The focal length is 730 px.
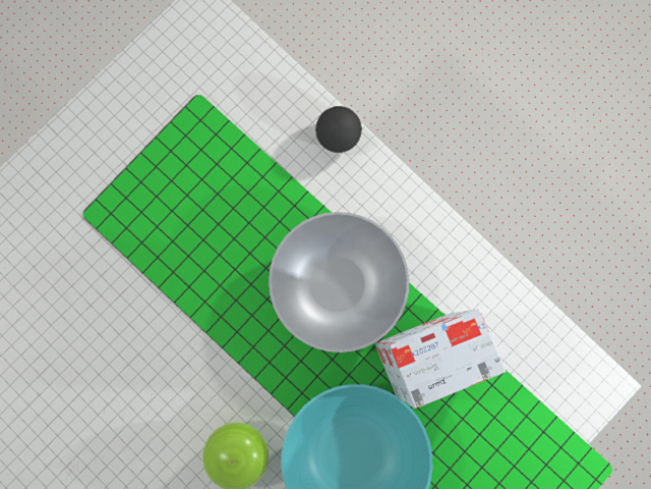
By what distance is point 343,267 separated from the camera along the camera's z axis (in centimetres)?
89.5

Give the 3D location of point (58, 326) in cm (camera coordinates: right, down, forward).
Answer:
(-32.6, 10.0, 88.3)

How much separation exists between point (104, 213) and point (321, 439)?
0.383 meters

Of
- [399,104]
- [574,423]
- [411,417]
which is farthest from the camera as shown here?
[399,104]

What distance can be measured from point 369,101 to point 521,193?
0.392 meters

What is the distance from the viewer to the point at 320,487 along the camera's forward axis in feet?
2.801

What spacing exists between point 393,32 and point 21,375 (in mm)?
1146

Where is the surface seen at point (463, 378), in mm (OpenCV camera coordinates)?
(137, 133, 732)

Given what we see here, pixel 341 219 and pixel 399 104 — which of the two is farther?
pixel 399 104

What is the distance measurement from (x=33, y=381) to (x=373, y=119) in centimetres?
100.1

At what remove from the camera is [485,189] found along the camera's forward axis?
1.629 meters

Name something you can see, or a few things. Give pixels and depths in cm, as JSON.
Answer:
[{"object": "box", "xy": [440, 358], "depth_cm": 73.4}, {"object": "bowl", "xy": [356, 442], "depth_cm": 87.0}, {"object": "ball", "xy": [339, 129], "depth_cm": 86.6}]

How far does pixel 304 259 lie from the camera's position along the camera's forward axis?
0.889 meters

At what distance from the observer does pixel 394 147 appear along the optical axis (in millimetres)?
1636

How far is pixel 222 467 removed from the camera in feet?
2.631

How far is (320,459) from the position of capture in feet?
2.838

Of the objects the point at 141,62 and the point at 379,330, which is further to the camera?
the point at 141,62

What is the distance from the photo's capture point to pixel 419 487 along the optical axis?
825mm
